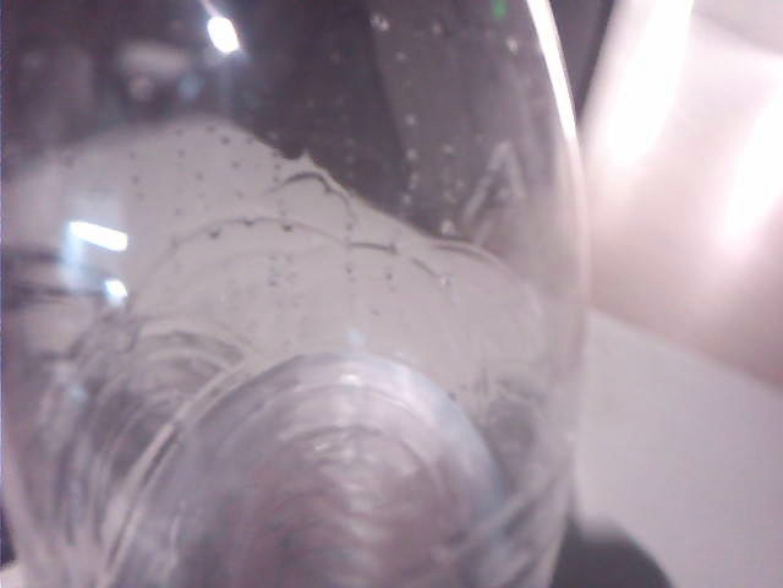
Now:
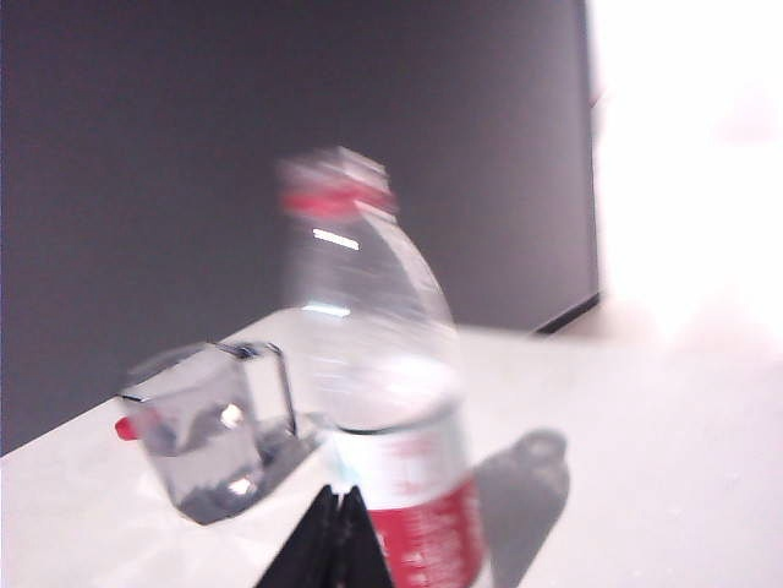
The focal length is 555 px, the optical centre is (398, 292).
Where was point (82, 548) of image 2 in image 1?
out of view
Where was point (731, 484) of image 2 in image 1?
out of view
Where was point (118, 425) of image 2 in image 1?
out of view
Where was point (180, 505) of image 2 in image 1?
out of view
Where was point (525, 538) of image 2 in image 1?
out of view
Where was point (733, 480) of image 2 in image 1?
out of view
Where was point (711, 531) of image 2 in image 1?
out of view
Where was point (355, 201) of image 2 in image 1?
out of view
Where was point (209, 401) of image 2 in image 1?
out of view
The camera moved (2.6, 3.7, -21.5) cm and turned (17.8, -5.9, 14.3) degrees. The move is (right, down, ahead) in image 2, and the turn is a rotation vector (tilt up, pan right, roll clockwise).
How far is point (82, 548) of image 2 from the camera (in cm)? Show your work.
In image 1: out of view, so can't triangulate
Estimated depth: about 38.1 cm
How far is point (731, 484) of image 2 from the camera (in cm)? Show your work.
In image 1: out of view, so can't triangulate
Estimated depth: about 32.8 cm
